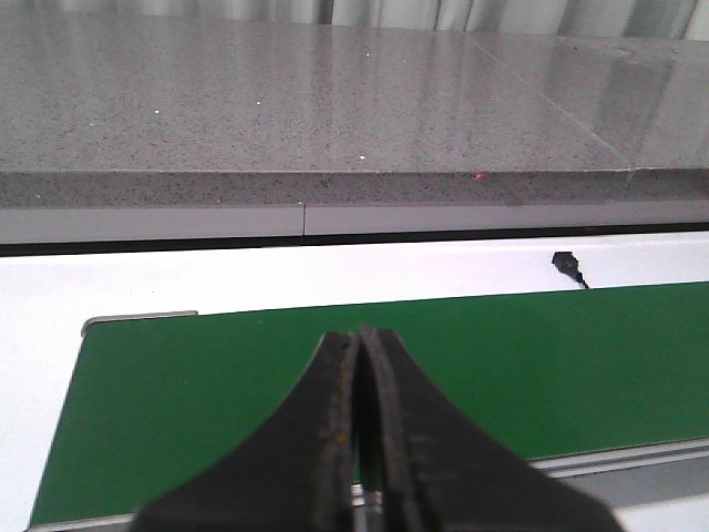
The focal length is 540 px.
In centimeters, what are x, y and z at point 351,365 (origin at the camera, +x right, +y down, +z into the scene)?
(-0.1, 2.1, 9.5)

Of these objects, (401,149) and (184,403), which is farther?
(401,149)

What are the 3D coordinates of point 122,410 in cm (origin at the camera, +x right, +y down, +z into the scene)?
(-14.3, 10.2, 33.8)

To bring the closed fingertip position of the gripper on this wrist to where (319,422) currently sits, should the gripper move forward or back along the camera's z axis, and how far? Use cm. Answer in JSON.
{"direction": "back", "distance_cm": 4.1}

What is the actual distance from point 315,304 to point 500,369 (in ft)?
0.69

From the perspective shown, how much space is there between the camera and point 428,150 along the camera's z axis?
632mm

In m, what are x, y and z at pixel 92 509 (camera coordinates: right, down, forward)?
(-0.136, 0.138, 0.286)

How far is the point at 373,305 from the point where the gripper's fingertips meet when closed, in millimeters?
323

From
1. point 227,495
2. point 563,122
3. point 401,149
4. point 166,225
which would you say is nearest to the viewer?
point 227,495

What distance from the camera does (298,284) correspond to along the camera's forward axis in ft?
1.85

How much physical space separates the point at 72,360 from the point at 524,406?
35.8 centimetres

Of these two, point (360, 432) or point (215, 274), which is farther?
point (215, 274)

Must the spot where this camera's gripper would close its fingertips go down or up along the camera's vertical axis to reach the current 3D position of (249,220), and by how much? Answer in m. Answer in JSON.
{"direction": "up", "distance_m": 0.059}

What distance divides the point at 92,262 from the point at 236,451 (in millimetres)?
560

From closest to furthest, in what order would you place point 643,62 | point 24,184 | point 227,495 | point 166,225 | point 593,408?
point 227,495 → point 593,408 → point 24,184 → point 166,225 → point 643,62

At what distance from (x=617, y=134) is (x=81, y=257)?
26.06 inches

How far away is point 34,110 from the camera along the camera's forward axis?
0.63 metres

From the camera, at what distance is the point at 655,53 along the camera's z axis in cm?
111.1

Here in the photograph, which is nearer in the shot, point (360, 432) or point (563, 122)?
point (360, 432)

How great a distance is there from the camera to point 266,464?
64 mm

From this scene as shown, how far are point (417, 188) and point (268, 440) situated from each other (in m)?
0.54

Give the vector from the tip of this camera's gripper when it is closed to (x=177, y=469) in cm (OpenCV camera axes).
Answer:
(-9.9, 9.4, 19.2)

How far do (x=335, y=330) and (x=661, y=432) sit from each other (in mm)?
227

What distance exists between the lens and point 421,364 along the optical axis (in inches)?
15.33

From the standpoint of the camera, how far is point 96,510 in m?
0.28

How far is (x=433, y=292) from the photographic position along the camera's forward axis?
0.57 m

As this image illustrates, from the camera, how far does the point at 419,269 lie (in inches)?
23.66
